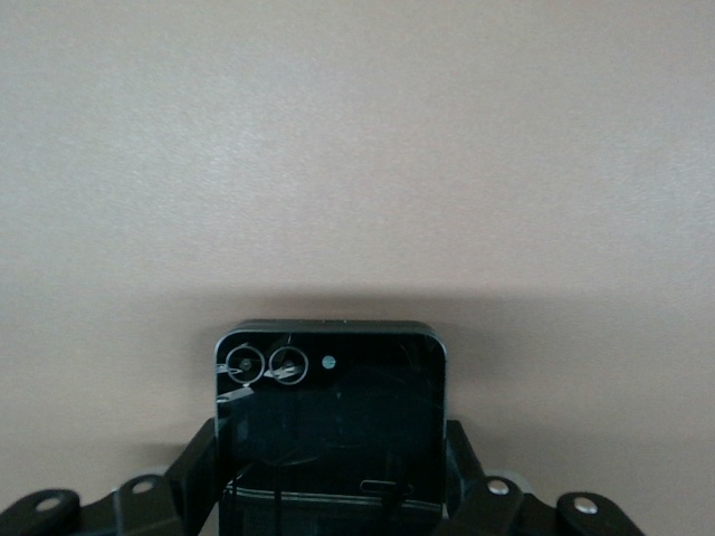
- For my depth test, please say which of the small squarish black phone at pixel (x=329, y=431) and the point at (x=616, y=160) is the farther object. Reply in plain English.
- For the small squarish black phone at pixel (x=329, y=431) versus the point at (x=616, y=160), the deeper object is the point at (x=616, y=160).
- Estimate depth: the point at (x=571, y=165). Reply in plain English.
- Measured from the camera, the point at (x=571, y=165) is 15.0 cm away.
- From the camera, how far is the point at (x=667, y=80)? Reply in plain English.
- From the lens, the point at (x=667, y=80) is about 15.1 cm away.
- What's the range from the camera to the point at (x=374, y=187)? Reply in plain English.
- The point at (x=374, y=187) has a depth from the camera of 14.6 cm.
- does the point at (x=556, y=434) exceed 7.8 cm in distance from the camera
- yes
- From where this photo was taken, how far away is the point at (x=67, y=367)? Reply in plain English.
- The point at (x=67, y=367) appears at a camera distance of 14.3 cm.
